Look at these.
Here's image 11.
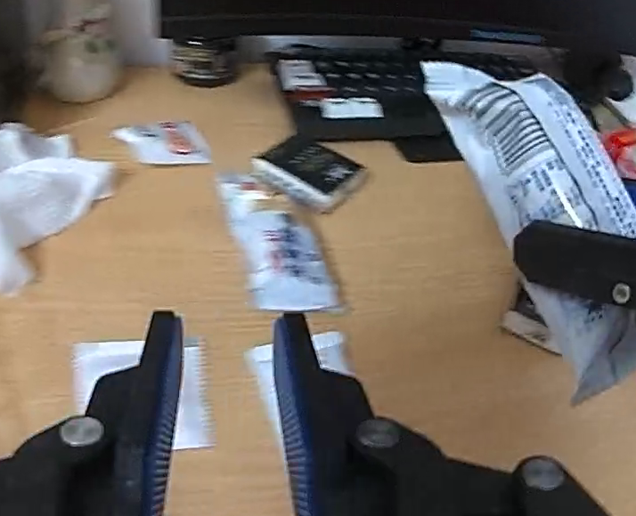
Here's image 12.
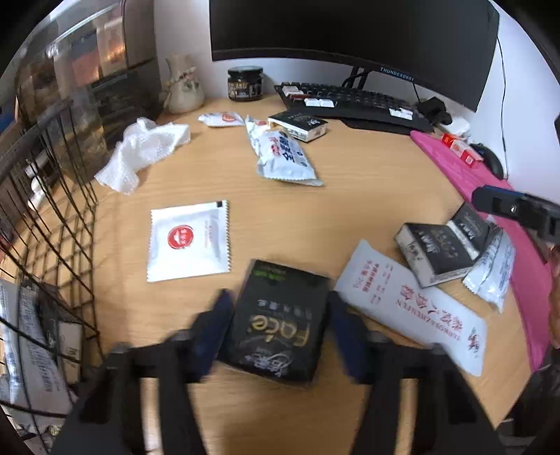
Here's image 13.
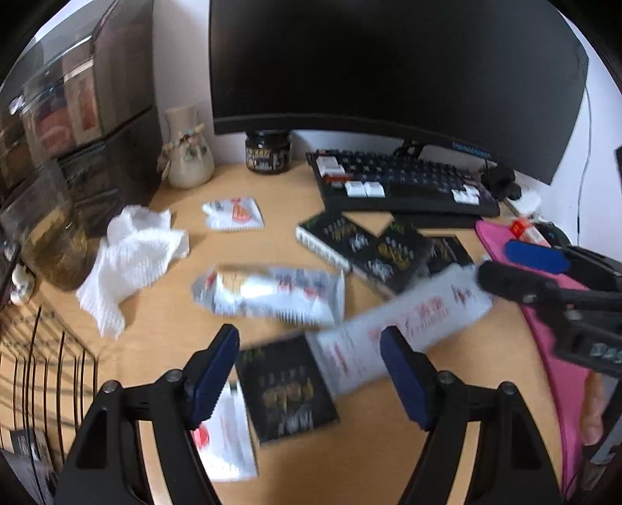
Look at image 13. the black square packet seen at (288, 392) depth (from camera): 11.9 cm
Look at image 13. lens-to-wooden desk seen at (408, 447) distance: 11.2 cm
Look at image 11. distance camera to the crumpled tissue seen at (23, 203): 30.0 cm
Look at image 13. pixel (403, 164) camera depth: 30.5 cm
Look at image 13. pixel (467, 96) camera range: 15.4 cm
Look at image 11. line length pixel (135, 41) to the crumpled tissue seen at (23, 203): 23.6 cm
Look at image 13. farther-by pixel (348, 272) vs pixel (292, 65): 6.6 cm
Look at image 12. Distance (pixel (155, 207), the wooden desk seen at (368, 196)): 19.6 cm
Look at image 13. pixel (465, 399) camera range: 5.6 cm
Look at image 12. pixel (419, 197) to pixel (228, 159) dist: 21.3 cm
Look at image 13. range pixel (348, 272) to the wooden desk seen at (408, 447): 14.6 cm
